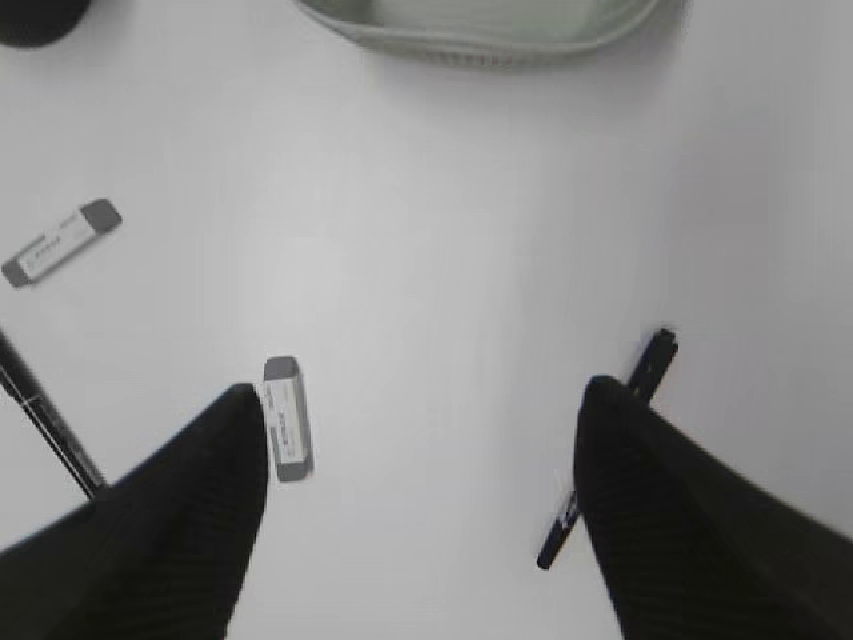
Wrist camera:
Prompt: What is the depth gap between the gripper fingertips and the pen at pixel (19,383), along the approach direction only? Reply in plain English.
Response: About 0.200 m along the axis.

Prompt: What is the depth gap between the gripper fingertips and the eraser at pixel (96,219), along the approach direction only? Reply in plain English.
Response: About 0.219 m along the axis.

Prompt: How far laterally do the gripper fingers have to travel to be aligned with the pen at pixel (19,383)? Reply in plain English.
Response: From here, 0.207 m left.

Prompt: Lateral offset direction of the eraser at pixel (96,219) relative to the TCP: left or right? Reply in plain English.
Response: The eraser at pixel (96,219)? left.

